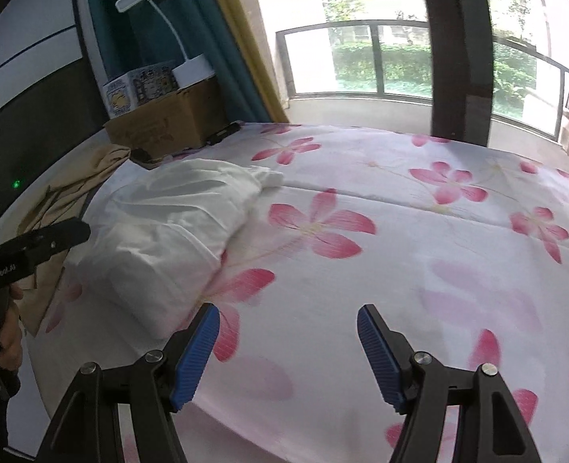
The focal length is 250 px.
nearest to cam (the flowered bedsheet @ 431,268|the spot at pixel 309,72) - The flowered bedsheet @ 431,268
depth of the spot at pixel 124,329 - 17 cm
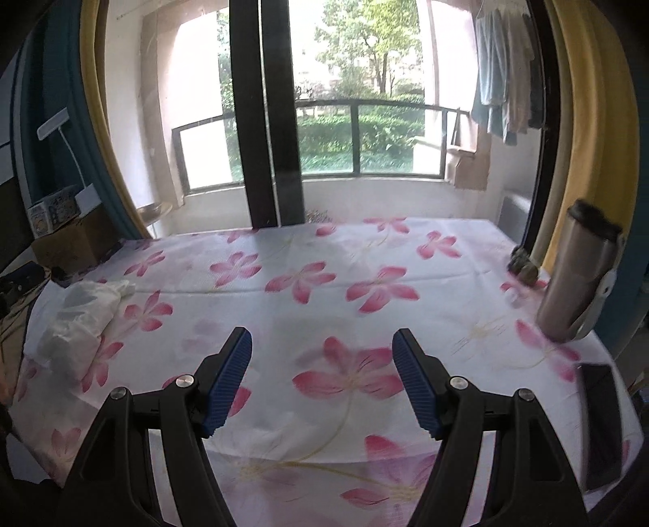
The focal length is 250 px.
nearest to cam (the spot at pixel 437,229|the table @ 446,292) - The table @ 446,292
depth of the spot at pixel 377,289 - 35 cm
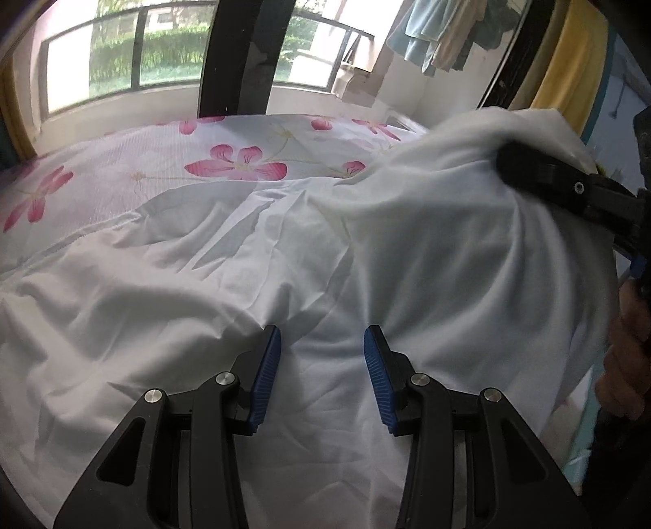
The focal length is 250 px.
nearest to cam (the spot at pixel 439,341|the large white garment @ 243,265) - The spot at pixel 439,341
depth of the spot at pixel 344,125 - 38 cm
